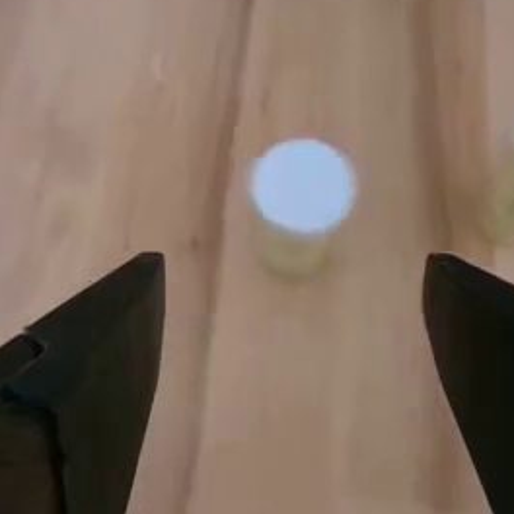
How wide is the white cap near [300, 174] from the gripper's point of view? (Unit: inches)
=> 1.0 in
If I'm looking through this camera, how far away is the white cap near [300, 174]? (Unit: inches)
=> 6.4 in
